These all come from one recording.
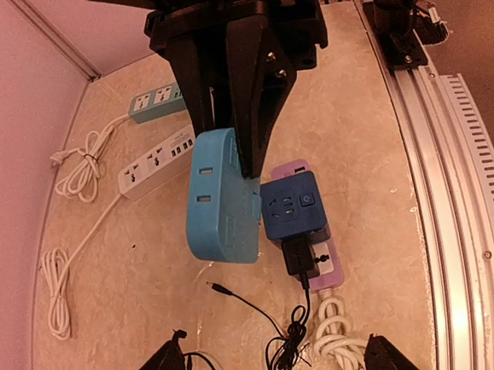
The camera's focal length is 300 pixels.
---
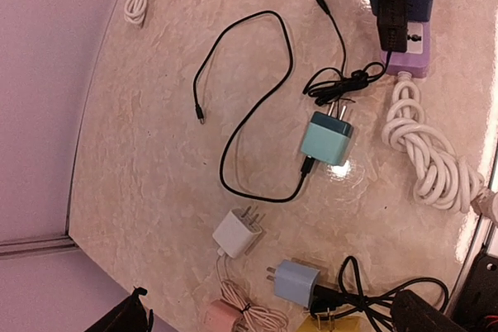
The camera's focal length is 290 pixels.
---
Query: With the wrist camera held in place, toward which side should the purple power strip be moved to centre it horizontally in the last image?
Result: Left
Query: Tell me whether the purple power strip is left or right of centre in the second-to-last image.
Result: Right
